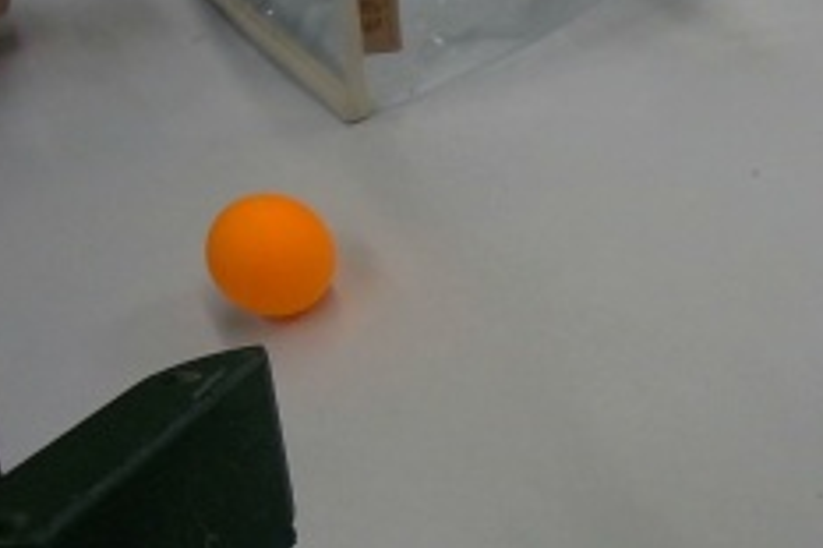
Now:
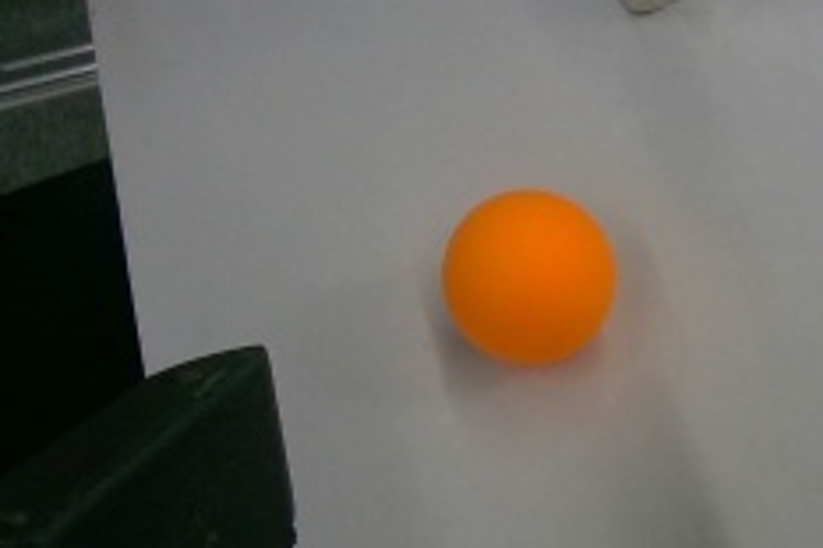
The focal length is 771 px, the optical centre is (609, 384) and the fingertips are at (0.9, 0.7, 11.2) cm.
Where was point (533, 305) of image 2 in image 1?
[274, 260]
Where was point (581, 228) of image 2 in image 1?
[303, 214]
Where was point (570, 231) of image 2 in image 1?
[297, 218]
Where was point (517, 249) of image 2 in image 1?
[257, 226]
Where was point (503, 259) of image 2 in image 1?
[247, 234]
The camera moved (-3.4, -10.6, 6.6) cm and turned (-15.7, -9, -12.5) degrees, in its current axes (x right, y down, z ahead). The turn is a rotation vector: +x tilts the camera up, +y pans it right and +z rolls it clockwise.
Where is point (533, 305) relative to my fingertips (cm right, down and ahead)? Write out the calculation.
Match in image 1: (274, 260)
Lens distortion: small
With the camera's turn undone = (274, 260) rotated by (15.7, 9, 12.5) degrees = (444, -21)
Parallax in y = -21 - 305 = -326 px
Pixels from centre = -21 - 384 = -405 px
Depth = (focal length * move down - pixels from centre * move ahead) / parallax = (771 * (-10.6) - (-405) * 6.6) / (-326) = (-8172.6 - (-2673)) / (-326) = -5499.6 / (-326) = 16.9 cm
Right of the camera = (x - centre x) * depth / focal length = (533 - 609) * 16.9 / 771 = -1.7 cm
Down from the camera = (y - centre y) * depth / focal length = (305 - 384) * 16.9 / 771 = -1.7 cm
Offset = (right, down, depth) - fingertips = (-1.7, -1.7, 16.9) - (0.9, 0.7, 11.2) = (-2.6, -2.4, 5.7) cm
Between the fingers? no
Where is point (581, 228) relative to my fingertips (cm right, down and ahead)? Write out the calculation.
Match in image 1: (303, 214)
Lens distortion: small
With the camera's turn undone = (303, 214) rotated by (15.7, 9, 12.5) degrees = (479, -69)
Parallax in y = -69 - 228 = -297 px
Pixels from centre = -69 - 384 = -453 px
Depth = (focal length * move down - pixels from centre * move ahead) / parallax = (771 * (-10.6) - (-453) * 6.6) / (-297) = (-8172.6 - (-2989.8)) / (-297) = -5182.8 / (-297) = 17.5 cm
Right of the camera = (x - centre x) * depth / focal length = (581 - 609) * 17.5 / 771 = -0.6 cm
Down from the camera = (y - centre y) * depth / focal length = (228 - 384) * 17.5 / 771 = -3.5 cm
Offset = (right, down, depth) - fingertips = (-0.6, -3.5, 17.5) - (0.9, 0.7, 11.2) = (-1.5, -4.2, 6.3) cm
Between the fingers? no
